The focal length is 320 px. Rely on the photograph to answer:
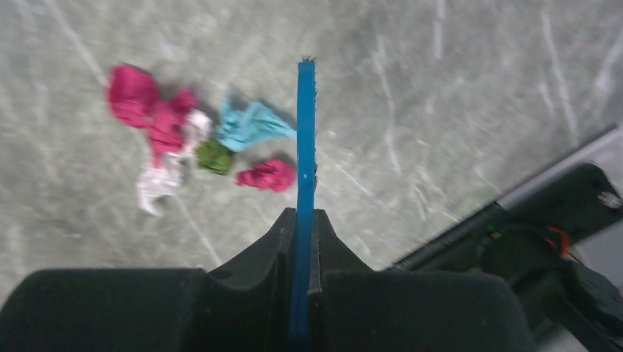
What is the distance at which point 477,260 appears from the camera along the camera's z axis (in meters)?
0.306

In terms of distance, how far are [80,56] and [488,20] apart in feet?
1.092

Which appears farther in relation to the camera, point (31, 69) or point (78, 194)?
point (78, 194)

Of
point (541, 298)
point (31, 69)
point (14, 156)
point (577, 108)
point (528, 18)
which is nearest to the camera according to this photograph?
point (541, 298)

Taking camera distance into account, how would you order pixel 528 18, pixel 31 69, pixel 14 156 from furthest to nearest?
pixel 14 156, pixel 31 69, pixel 528 18

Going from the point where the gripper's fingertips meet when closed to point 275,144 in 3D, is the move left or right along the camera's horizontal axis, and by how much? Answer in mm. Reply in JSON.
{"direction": "left", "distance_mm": 33}

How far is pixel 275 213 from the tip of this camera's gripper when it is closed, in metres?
0.178

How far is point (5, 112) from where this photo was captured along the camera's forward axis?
29.9 centimetres

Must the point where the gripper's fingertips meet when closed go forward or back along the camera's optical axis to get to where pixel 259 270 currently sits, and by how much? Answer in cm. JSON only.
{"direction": "back", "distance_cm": 7.4}

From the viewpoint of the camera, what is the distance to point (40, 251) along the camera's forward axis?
37.1cm

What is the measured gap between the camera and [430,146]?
11.02 inches

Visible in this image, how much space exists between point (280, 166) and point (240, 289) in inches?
9.65

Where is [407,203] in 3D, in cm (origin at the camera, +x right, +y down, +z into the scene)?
(8.6, 2.8, 30.6)

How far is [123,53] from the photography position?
0.267 metres

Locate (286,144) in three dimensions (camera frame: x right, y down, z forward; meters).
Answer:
(-0.028, -0.028, 0.290)

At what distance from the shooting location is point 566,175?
0.276 metres

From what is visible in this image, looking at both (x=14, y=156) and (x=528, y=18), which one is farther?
(x=14, y=156)

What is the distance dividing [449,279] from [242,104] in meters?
0.266

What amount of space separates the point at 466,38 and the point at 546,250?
0.183 metres

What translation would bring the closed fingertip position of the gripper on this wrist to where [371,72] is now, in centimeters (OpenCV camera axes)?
(4.9, -10.1, 10.8)

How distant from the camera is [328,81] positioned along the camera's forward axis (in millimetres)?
263

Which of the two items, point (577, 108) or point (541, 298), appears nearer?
point (541, 298)

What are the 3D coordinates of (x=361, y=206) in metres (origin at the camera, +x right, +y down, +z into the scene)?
(0.043, 0.031, 0.311)

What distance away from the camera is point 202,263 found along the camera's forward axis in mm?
359

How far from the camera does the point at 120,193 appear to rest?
0.327 m

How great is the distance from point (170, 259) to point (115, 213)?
0.077 metres

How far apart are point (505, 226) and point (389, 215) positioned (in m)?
0.105
